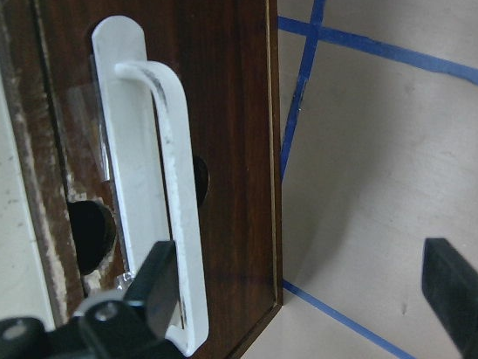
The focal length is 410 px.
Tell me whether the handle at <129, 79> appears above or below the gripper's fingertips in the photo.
above
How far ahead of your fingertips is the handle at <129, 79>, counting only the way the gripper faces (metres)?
0.044
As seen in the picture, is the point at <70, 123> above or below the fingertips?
above
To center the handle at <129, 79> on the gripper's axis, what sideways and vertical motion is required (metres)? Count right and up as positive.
(-0.078, 0.063)
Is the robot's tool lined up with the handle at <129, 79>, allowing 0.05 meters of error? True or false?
false
